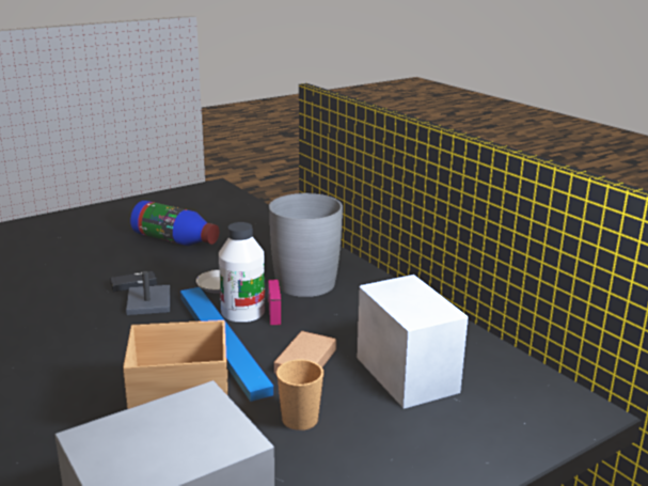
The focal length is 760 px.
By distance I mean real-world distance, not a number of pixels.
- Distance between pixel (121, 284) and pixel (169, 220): 0.160m
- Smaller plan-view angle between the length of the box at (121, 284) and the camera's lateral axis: 23°
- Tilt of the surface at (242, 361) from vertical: 90°
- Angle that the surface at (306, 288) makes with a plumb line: 8°
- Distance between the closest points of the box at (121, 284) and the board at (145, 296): 0.009m
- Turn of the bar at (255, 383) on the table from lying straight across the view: 63°
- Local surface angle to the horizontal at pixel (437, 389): 90°
